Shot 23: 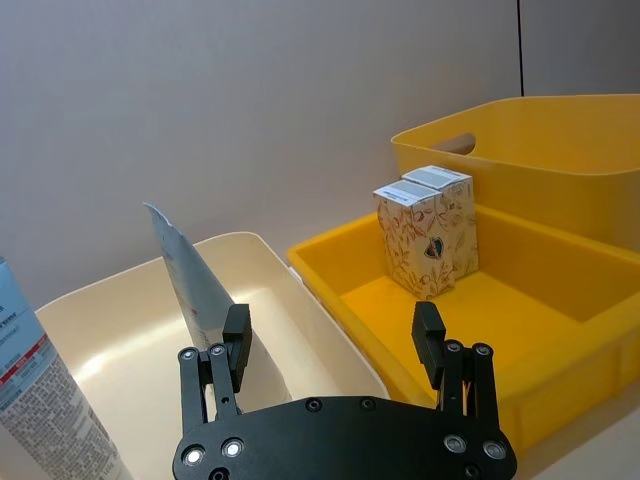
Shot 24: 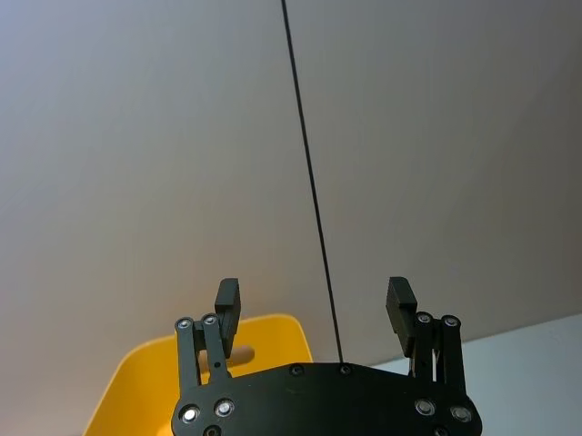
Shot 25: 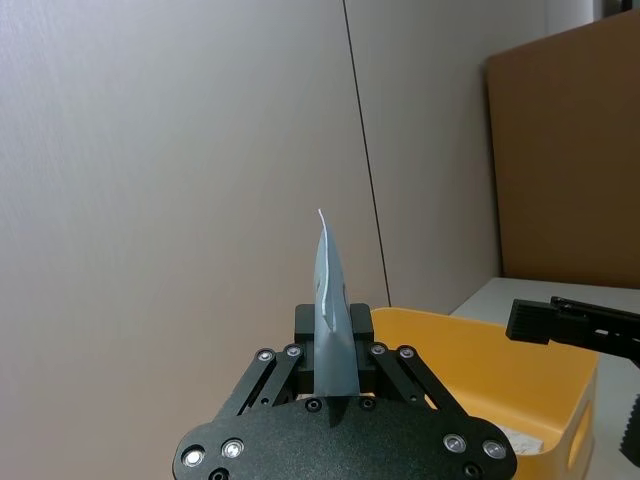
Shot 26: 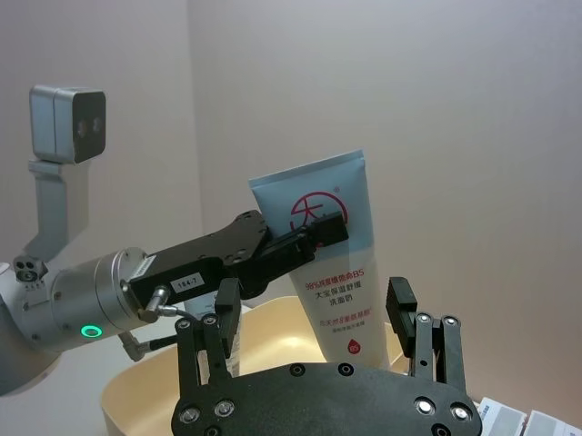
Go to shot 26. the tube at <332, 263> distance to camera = 24 centimeters
